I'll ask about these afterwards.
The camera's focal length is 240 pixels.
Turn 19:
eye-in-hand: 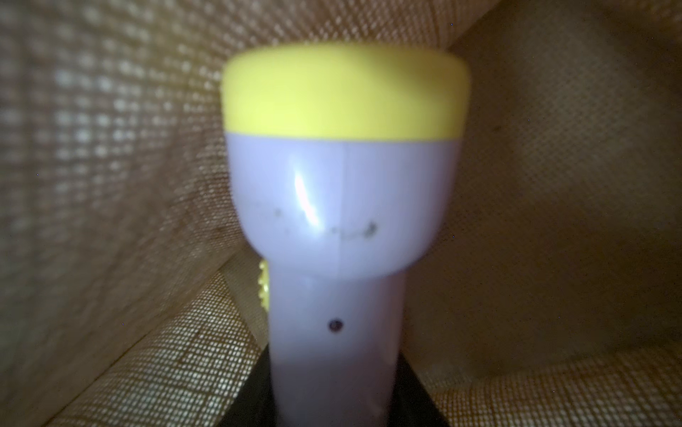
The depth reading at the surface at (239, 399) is 0.06 meters.
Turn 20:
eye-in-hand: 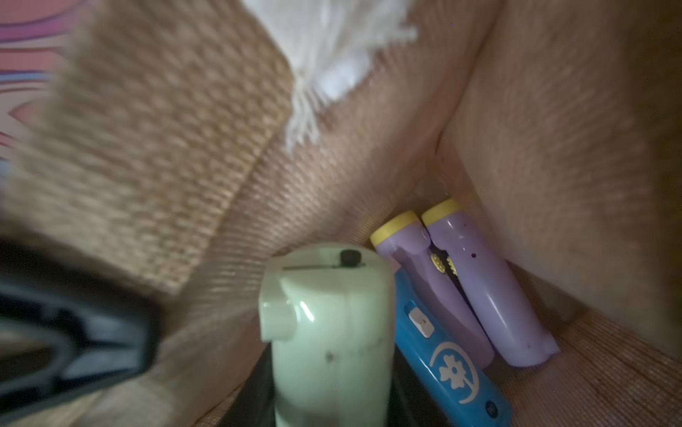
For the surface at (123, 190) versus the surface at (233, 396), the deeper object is the surface at (233, 396).
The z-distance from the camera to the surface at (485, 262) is 0.19 meters.
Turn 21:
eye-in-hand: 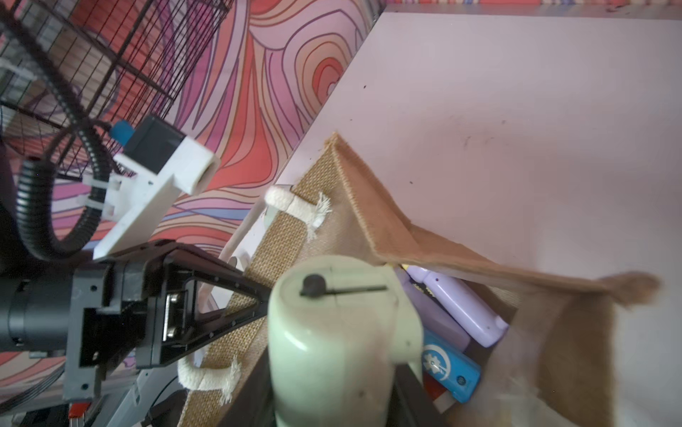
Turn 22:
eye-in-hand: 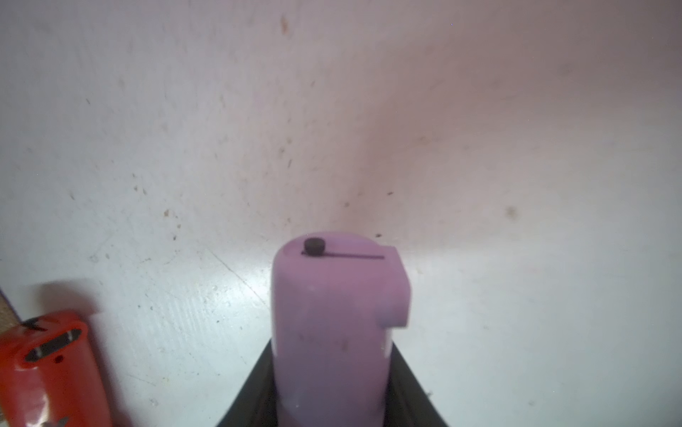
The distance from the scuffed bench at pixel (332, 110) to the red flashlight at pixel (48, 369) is 0.19 meters.
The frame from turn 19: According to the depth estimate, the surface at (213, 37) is 0.05 meters from the camera.
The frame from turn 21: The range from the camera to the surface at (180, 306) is 0.16 meters.
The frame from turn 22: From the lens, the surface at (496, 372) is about 0.16 meters away.
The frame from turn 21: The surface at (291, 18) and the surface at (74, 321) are 0.55 meters apart.
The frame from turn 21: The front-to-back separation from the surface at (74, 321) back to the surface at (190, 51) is 0.28 meters.
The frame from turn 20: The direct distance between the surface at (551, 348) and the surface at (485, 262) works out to 0.07 meters.
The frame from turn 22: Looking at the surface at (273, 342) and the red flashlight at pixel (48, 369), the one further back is the red flashlight at pixel (48, 369).
